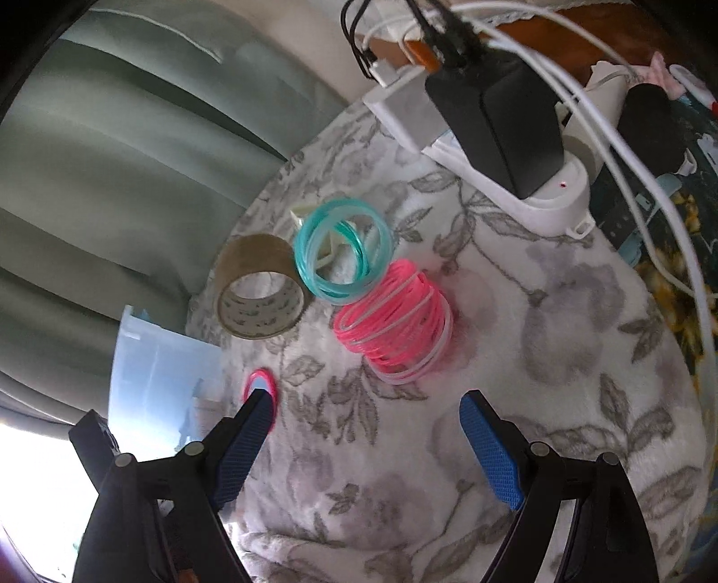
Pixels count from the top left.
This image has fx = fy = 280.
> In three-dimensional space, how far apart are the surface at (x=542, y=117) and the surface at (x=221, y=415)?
43.0 centimeters
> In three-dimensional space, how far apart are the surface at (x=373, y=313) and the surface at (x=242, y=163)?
37.3 centimeters
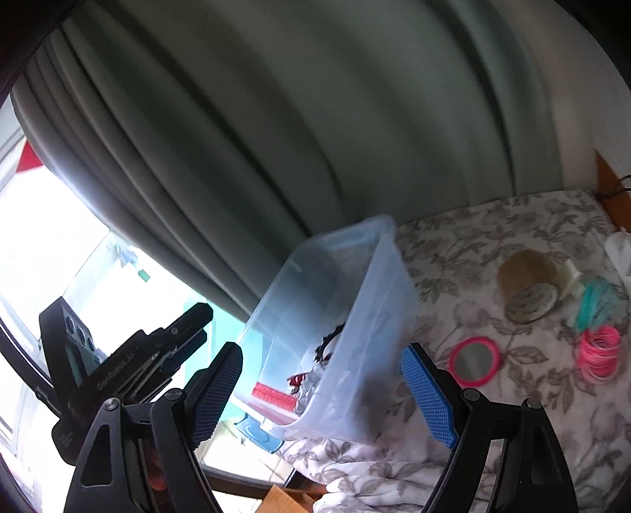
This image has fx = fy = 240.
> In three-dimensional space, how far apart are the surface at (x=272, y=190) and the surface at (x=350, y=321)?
41.1 centimeters
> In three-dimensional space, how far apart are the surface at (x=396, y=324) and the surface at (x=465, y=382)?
12.8 centimeters
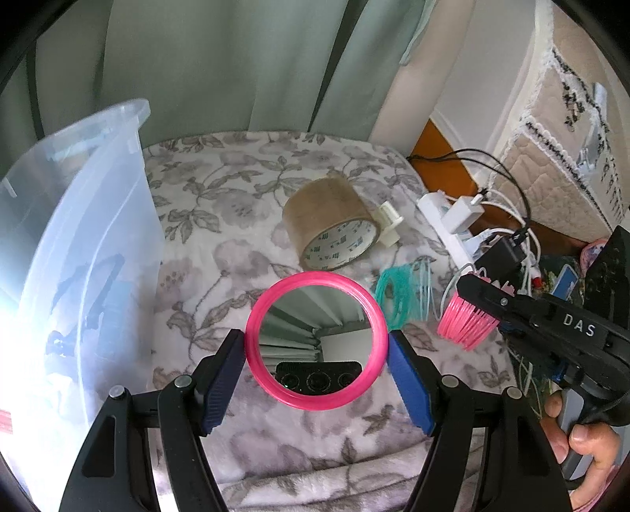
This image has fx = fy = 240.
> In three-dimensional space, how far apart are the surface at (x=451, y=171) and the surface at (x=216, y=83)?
40.5 centimeters
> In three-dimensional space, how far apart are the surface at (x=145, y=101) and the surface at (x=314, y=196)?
17.6 centimeters
